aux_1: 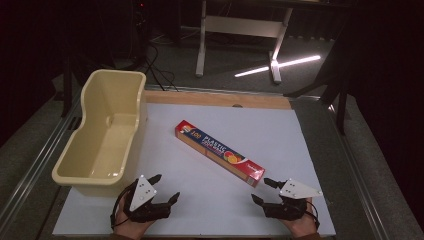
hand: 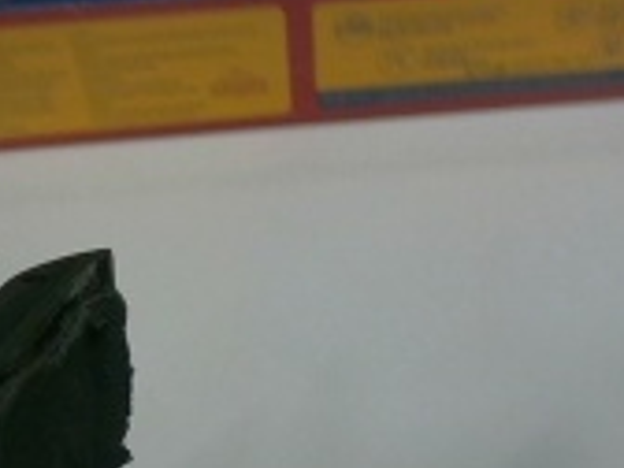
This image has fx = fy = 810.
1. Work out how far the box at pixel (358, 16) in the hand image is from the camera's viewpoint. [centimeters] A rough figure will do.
27
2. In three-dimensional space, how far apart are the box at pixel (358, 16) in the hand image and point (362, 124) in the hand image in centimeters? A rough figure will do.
4
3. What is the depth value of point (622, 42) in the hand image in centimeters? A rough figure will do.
28
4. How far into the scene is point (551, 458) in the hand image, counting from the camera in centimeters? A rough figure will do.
19
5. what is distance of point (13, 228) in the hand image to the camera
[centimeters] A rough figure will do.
26
